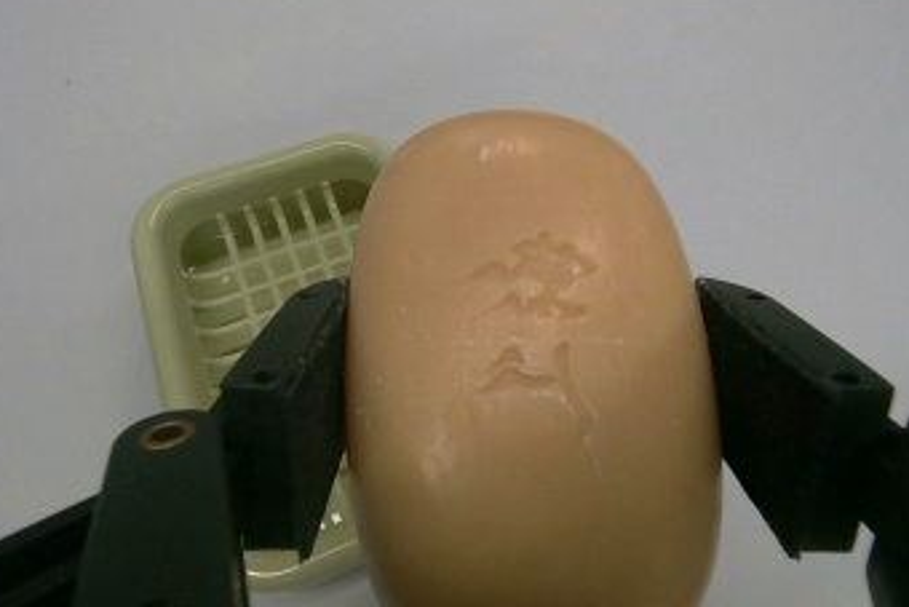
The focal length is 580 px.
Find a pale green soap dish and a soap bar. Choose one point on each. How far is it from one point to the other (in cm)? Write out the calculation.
Pale green soap dish: at (244, 233), depth ~ 18.6 cm
Soap bar: at (530, 415), depth ~ 7.2 cm
Offset across the image ~ 8.5 cm
Depth offset = 18.6 - 7.2 = 11.4 cm
Total distance = sqrt(offset across the image**2 + depth offset**2) = sqrt(8.5**2 + 11.4**2) = 14.2 cm
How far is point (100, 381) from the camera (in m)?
0.18
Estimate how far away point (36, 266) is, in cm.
19.5
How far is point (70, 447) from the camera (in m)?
0.17
